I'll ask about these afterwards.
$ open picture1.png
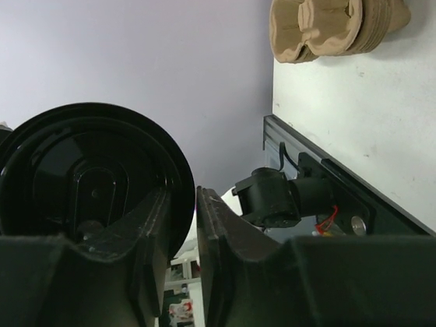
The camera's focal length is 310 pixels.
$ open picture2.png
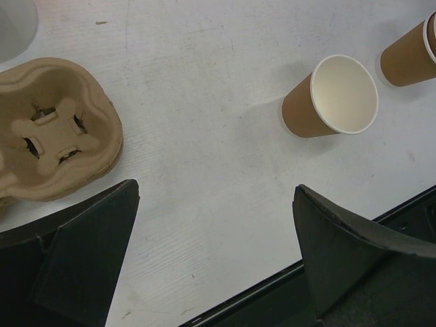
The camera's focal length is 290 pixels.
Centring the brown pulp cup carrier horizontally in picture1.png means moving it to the left.
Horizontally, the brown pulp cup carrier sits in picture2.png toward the left.
